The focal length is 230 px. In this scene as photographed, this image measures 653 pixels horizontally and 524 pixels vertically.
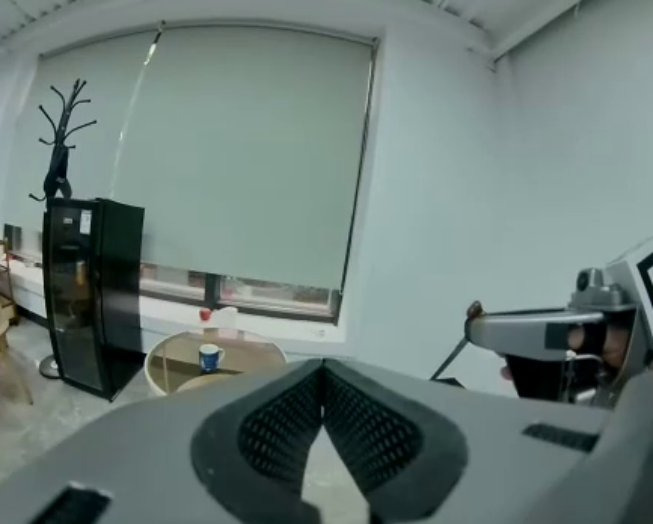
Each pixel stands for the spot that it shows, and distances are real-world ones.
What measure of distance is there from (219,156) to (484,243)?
2023 mm

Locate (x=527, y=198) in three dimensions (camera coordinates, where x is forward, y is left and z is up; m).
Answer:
(1.264, -1.414, 0.425)

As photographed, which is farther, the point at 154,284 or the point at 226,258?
the point at 154,284

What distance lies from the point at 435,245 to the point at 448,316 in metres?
0.54

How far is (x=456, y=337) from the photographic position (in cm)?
156.7

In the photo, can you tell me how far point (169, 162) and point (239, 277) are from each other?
971mm

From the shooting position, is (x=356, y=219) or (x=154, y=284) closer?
(x=356, y=219)

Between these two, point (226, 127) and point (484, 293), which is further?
point (484, 293)

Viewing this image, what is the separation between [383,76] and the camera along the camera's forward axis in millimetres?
1257

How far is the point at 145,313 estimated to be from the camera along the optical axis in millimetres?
1278

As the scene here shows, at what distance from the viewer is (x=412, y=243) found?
1.42 meters

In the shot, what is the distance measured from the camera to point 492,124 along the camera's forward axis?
4.639 feet

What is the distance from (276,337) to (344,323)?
1.562ft

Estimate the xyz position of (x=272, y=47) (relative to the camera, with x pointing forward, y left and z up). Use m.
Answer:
(1.315, 0.419, 1.656)

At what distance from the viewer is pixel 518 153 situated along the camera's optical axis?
4.263 ft

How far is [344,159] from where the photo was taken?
1.50 meters

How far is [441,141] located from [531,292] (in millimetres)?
1202

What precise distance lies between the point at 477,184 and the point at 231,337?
1.93 m

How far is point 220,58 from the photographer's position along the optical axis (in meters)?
1.27

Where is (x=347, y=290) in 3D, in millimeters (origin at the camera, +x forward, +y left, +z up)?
(1573, -147, -200)

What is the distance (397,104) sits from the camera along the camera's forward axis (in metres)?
1.29
